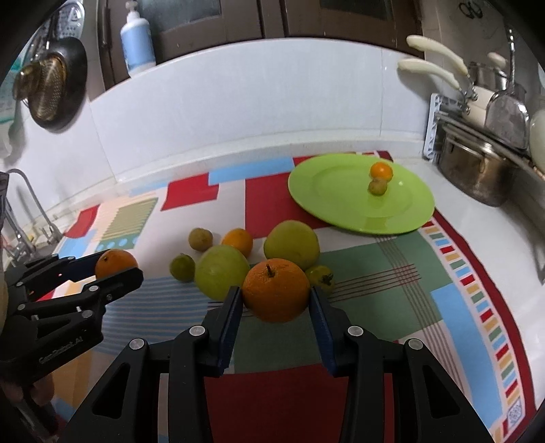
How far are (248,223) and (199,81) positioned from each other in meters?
0.266

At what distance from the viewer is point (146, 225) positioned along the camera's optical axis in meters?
0.295

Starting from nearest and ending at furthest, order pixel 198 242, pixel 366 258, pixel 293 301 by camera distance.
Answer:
pixel 293 301, pixel 366 258, pixel 198 242

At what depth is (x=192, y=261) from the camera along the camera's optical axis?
0.669ft

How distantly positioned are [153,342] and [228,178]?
11.37 inches

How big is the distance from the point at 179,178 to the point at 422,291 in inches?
16.85

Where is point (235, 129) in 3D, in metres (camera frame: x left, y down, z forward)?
(0.074, -0.191, 0.346)

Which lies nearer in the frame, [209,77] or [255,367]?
[255,367]

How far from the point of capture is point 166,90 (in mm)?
270

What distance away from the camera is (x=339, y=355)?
65 mm

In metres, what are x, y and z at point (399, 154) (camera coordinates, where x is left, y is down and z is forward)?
(-0.277, -0.178, 0.387)

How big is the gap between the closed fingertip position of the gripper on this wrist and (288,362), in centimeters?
6.2

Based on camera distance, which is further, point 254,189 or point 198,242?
point 254,189

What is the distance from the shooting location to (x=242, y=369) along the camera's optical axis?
0.136m

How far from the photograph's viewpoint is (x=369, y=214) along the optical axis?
248mm

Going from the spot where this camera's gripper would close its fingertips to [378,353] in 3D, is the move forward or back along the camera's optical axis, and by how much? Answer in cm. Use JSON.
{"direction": "back", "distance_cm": 7.1}

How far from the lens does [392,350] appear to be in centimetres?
6.2

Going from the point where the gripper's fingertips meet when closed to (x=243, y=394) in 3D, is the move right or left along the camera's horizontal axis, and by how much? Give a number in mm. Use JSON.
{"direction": "left", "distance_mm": 25}

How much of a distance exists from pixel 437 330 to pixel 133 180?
538 mm

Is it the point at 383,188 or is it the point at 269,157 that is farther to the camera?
the point at 269,157

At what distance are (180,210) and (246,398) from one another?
0.283 meters

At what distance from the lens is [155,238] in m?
0.266

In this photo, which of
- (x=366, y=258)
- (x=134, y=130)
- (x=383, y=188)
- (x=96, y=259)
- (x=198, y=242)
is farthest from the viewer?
(x=134, y=130)

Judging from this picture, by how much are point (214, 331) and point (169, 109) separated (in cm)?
38.4

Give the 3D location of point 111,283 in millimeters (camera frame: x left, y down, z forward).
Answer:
(114, 34, 110)

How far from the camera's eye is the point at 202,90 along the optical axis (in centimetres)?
28.5

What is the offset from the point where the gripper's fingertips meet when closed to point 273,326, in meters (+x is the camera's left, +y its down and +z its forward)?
(0.003, 0.040, 0.033)
